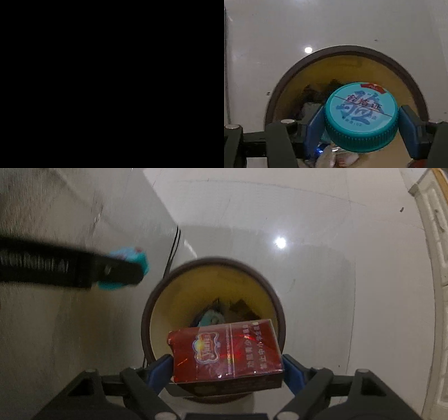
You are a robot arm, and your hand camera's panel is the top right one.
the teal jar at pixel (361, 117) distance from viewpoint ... 13.2 centimetres
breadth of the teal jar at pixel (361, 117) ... 4.0 centimetres
